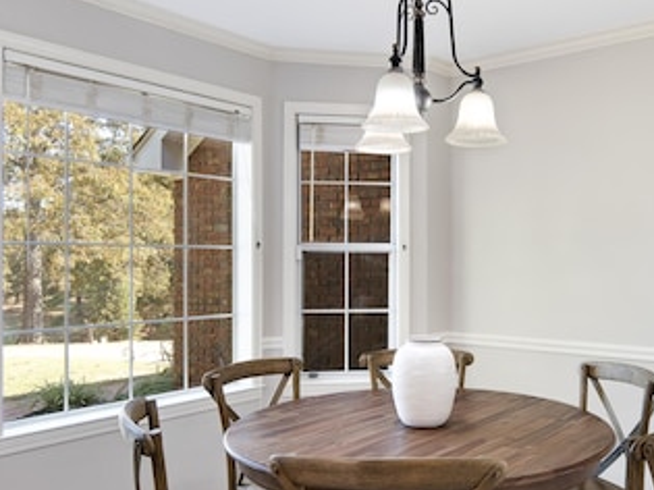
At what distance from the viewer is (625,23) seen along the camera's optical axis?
3.03 metres

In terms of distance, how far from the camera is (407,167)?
12.2 ft

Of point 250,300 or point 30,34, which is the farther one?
point 250,300

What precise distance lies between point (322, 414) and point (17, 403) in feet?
4.72

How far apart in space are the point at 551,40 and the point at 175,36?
1867 millimetres

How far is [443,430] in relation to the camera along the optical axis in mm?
1901

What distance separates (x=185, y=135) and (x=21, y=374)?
1350mm

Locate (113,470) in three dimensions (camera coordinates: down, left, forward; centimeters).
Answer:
(102, 94, 299)

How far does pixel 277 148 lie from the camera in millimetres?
3664

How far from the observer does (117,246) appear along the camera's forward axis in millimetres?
3194

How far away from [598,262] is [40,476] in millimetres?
2735

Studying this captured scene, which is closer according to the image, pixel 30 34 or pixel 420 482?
pixel 420 482

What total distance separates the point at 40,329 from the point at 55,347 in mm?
110

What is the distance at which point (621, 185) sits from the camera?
310 centimetres

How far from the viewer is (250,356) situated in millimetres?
3519

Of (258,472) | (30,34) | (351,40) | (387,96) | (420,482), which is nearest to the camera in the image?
(420,482)

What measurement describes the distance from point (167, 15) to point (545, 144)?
1.97 m

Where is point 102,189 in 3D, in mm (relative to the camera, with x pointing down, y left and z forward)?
(-234, 993, 3171)

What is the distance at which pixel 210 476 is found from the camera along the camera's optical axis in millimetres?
3342

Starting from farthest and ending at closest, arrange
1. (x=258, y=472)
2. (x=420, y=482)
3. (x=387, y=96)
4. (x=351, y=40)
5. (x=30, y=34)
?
(x=351, y=40), (x=30, y=34), (x=387, y=96), (x=258, y=472), (x=420, y=482)

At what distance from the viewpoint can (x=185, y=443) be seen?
3.26 metres

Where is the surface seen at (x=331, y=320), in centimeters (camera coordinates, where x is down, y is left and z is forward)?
(44, -4, 368)

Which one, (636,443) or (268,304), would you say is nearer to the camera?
(636,443)
